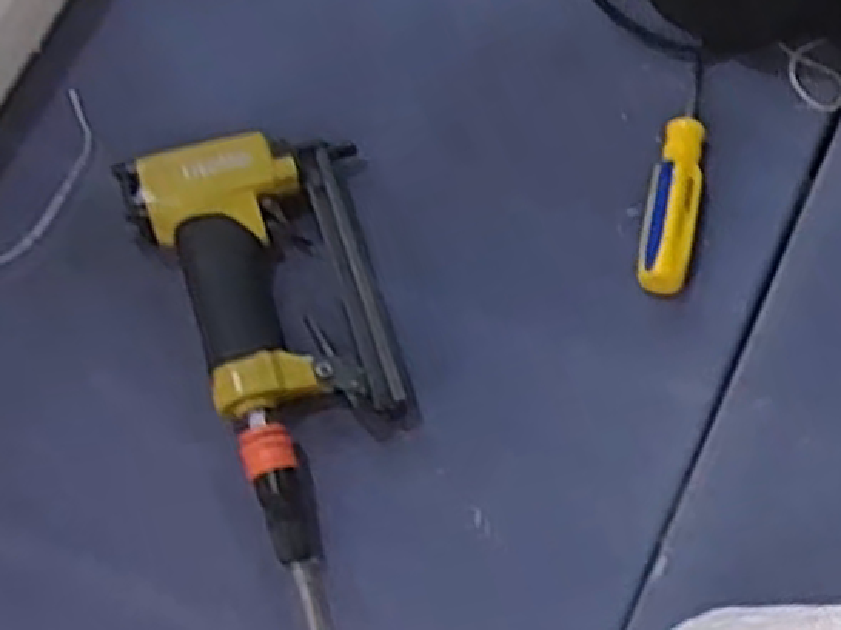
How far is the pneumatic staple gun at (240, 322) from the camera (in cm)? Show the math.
Edges: (145, 153), (319, 556)
Physical size ≈ 25.6 cm
Size in pixels = sqrt((319 - 145)^2 + (556 - 153)^2) = 439 px
Focal length ≈ 1130 px
Depth = focal length * physical size / size in pixels = 1130 * 25.6 / 439 = 65.9 cm
